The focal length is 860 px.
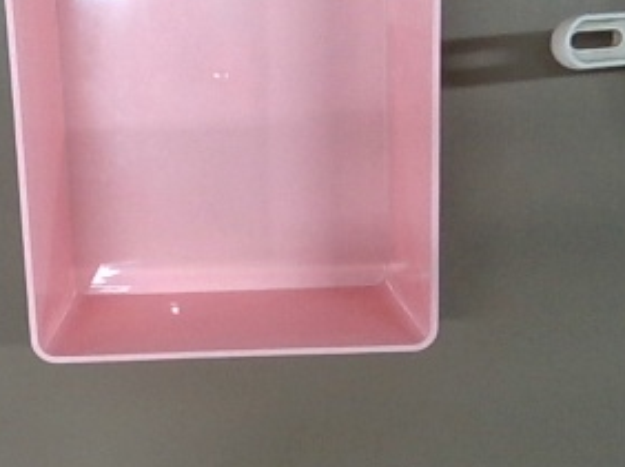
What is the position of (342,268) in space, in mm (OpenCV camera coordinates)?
(19, 24, 610)

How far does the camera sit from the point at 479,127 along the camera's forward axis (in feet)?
1.98

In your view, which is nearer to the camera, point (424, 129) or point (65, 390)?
point (424, 129)

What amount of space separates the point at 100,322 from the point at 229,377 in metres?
0.12

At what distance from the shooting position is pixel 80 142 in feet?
1.85

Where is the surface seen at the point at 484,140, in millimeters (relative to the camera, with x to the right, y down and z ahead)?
(114, -64, 606)

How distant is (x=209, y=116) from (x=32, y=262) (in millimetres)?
162

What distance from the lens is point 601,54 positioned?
52.1 centimetres

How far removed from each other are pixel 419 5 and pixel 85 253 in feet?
0.90

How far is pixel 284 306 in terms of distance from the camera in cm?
57.6

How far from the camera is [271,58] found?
57.1 centimetres

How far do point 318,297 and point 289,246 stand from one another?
0.04m

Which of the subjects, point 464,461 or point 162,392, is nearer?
point 162,392

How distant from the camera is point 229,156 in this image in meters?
0.58

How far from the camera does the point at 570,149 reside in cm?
61.6

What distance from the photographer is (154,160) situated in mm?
575

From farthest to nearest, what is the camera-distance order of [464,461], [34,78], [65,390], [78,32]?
[464,461], [65,390], [78,32], [34,78]
